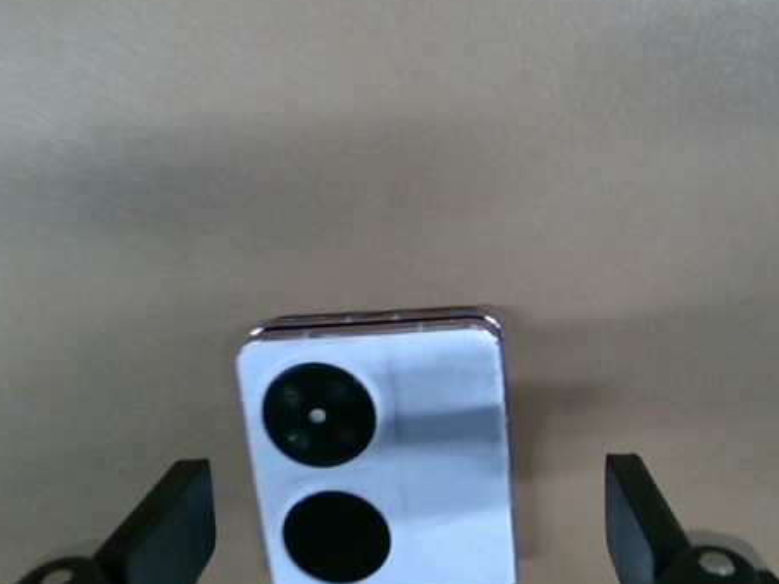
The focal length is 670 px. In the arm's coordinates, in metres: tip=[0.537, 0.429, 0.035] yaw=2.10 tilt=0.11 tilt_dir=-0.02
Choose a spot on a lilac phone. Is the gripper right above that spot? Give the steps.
Lilac phone: pixel (378, 455)
Spot straight below the gripper: (417, 431)
Error right in the image ≈ -0.011 m
Error up in the image ≈ -0.006 m
Image right, in the arm's axes = (cos(yaw), sin(yaw)) = (cos(2.10), sin(2.10)) = (-0.505, 0.863)
Image up, in the arm's axes = (-sin(yaw), cos(yaw)) = (-0.863, -0.505)
Move = error right × image right + error up × image up = -0.011 × (-0.505, 0.863) + (-0.006) × (-0.863, -0.505) = (0.011, -0.006) m
Goal = tip + move = (0.537, 0.429) + (0.011, -0.006) = (0.548, 0.423) m
Distance to move = √(0.011² + (-0.006)²) = 0.013 m
Lined up (within 0.02 m)? 0.013 < 0.02, so yes
